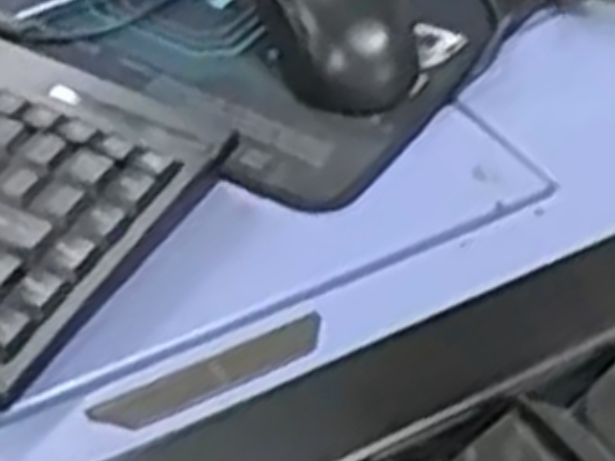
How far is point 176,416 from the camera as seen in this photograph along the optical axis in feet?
1.525

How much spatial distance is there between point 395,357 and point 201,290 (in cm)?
7.1

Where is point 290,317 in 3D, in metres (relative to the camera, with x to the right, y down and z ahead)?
(-0.006, 0.030, 0.502)

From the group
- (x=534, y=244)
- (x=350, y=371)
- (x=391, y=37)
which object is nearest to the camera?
(x=350, y=371)

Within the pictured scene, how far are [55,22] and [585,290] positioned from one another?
0.250 metres

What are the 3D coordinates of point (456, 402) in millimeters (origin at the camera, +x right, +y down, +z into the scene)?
(48, 55, 481)

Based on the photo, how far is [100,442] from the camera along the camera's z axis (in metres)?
0.454

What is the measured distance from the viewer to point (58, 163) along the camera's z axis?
0.514 meters

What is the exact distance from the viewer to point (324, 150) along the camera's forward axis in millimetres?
568

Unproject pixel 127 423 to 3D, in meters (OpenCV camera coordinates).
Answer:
(-0.057, 0.061, 0.461)

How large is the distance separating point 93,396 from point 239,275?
76mm

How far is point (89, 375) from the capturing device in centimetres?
47.2

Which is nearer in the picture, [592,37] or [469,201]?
[469,201]

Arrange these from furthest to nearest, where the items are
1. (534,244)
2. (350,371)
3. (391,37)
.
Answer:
(391,37), (534,244), (350,371)

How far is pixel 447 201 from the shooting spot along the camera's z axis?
0.551 metres

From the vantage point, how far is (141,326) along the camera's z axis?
1.604 ft

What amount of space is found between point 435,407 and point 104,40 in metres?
0.232

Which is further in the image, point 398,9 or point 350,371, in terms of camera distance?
point 398,9

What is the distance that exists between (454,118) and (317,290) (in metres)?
0.114

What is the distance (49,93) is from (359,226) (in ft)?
0.419

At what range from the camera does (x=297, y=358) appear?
19.16 inches

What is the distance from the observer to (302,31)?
60.0cm

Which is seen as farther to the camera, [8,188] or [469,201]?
[469,201]
